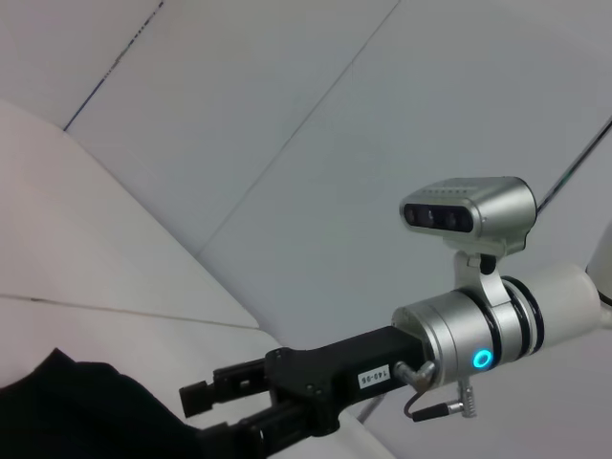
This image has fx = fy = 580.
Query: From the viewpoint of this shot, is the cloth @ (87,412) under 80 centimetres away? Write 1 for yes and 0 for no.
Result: 1
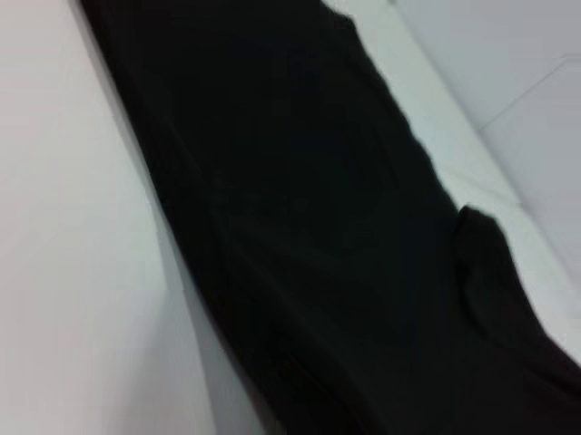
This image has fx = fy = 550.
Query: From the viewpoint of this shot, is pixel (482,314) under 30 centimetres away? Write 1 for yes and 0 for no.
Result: 0
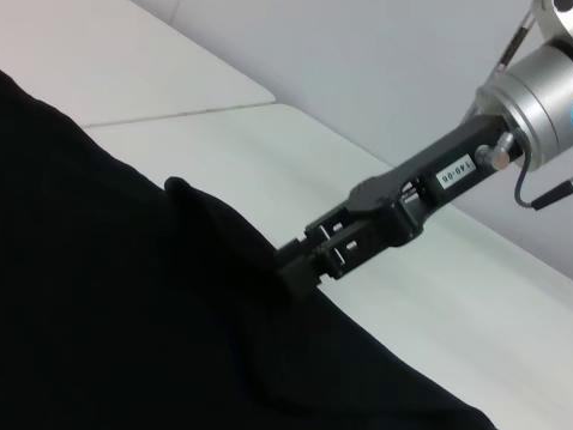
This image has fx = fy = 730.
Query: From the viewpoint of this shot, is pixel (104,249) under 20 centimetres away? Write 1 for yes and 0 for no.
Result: 0
